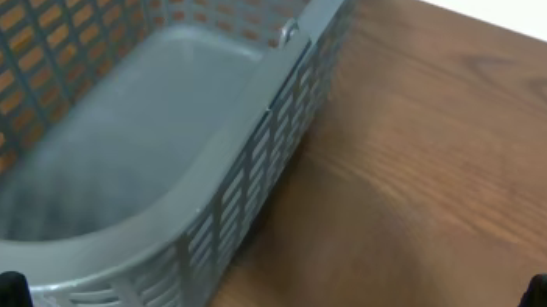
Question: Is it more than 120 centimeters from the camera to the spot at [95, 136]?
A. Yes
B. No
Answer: B

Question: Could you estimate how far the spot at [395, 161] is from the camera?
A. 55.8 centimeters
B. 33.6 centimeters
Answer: A

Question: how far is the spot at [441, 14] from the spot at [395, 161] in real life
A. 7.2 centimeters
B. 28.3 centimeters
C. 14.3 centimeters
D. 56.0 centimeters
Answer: B

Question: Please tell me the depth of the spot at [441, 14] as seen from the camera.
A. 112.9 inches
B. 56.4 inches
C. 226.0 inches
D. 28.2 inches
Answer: D

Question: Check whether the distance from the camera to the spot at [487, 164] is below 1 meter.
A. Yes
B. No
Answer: A

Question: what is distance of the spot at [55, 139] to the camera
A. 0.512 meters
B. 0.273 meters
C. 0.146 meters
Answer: A

